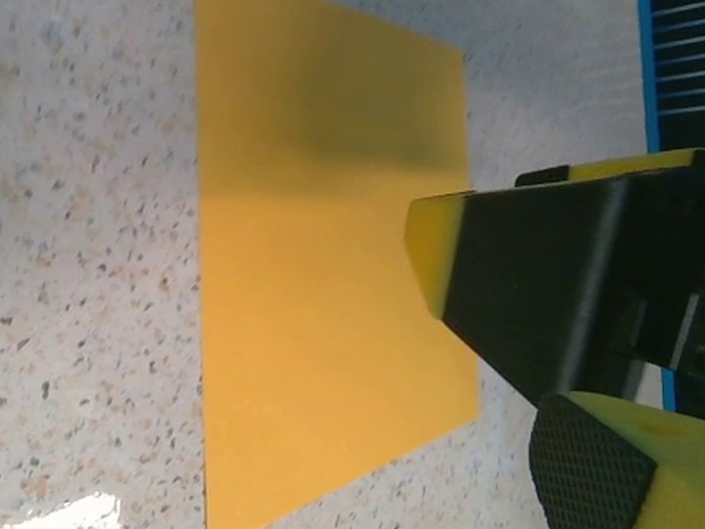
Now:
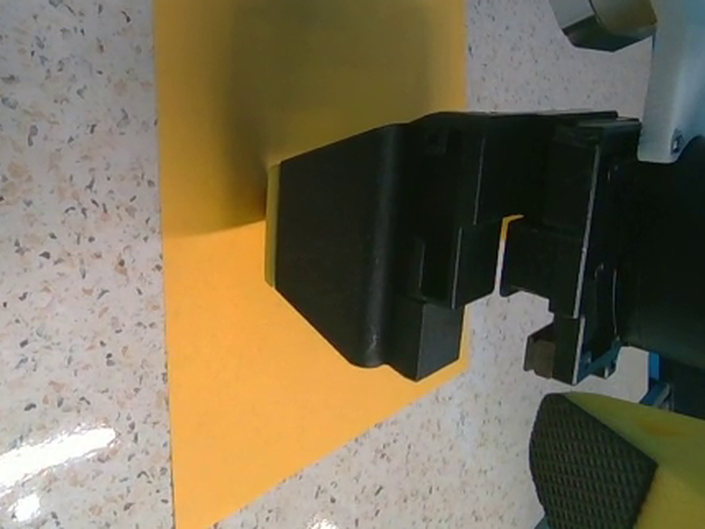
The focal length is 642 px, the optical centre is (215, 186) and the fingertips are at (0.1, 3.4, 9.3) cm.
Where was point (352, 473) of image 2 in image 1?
[370, 507]
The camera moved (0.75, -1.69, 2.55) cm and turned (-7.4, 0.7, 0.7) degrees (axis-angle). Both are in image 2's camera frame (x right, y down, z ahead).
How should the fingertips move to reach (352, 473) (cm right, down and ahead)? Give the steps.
Match in image 1: (370, 507)
Lens distortion: small
Corrected for the turn = (370, 507) rotated by (7.4, -0.7, -0.7) degrees = (357, 407)
Disparity in y = 407 − 473 = -66 px
Pixels from centre = 407 − 186 = 221 px
Depth = (focal length × move down − pixels from centre × move ahead) / disparity = (642 × (-1.69) − 221 × 2.55) / (-66) = (-1084.98 − 563.55) / (-66) = -1648.53 / (-66) = 25.0 cm
Right of the camera = (x − centre x) × depth / focal length = (352 − 215) × 25.0 / 642 = 5.3 cm
Down from the camera = (y − centre y) × depth / focal length = (473 − 186) × 25.0 / 642 = 11.2 cm
Offset = (right, down, depth) − fingertips = (5.3, 11.2, 25.0) − (0.1, 3.4, 9.3) = (5.2, 7.8, 15.7) cm
Between the fingers? no
